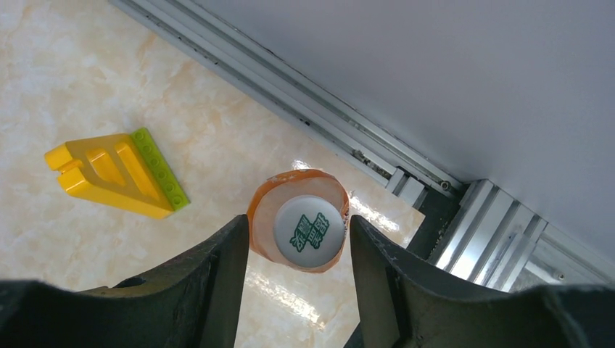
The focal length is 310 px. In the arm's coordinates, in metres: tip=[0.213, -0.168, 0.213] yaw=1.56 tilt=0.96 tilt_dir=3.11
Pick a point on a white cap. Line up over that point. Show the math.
White cap: at (308, 222)
Where the gripper would land: (299, 219)
Error right in the picture ≈ 0.004 m
Error up in the picture ≈ -0.001 m
Picture right, in the arm's axes = (cos(yaw), sin(yaw)) = (cos(1.56), sin(1.56)) = (0.011, 1.000)
Picture up, in the arm's axes = (-sin(yaw), cos(yaw)) = (-1.000, 0.011)
Move = error right × picture right + error up × picture up = 0.004 × (0.011, 1.000) + (-0.001) × (-1.000, 0.011) = (0.001, 0.004) m
Goal = tip + move = (0.213, -0.168) + (0.001, 0.004) = (0.214, -0.164) m
Length of the move = √(0.001² + 0.004²) = 0.004 m
Lined up before moving (within 0.02 m)? 0.004 < 0.02, so yes
